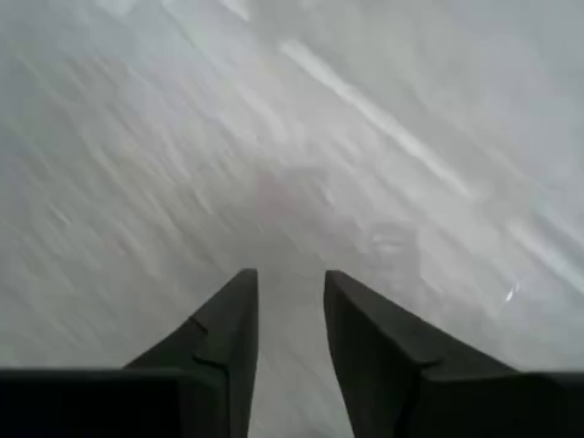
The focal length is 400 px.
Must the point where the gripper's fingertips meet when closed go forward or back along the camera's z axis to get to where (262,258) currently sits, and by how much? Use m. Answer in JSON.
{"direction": "forward", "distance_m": 0.059}

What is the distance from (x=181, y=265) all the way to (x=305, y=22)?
0.12m

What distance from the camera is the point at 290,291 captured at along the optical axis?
17.0cm

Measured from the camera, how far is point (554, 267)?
0.17 metres

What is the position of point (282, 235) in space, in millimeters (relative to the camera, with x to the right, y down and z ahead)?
(-4, 7, 169)

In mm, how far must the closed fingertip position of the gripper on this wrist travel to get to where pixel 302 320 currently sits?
66

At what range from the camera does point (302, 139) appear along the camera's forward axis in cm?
16.7

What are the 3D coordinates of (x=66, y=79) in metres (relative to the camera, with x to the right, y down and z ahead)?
(-0.099, -0.061, 0.164)

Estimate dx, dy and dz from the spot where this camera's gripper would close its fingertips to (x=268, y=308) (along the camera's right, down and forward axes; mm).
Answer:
(-11, 20, 61)

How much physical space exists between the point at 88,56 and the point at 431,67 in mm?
145

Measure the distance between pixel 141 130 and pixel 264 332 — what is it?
4.02 inches

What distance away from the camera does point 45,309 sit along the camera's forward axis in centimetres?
16.9

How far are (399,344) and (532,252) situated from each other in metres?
0.13

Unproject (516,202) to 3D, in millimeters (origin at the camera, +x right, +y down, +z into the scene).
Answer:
(90, -7, 169)

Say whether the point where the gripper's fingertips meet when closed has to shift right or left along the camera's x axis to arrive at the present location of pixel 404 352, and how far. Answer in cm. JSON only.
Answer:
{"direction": "right", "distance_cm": 1.8}

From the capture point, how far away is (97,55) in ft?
0.54

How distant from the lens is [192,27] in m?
0.16

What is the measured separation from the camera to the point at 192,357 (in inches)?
2.34

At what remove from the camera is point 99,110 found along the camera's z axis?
0.541 feet

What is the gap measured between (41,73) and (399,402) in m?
0.19

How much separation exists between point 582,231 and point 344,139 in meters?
0.10

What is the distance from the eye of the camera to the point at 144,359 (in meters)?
0.06
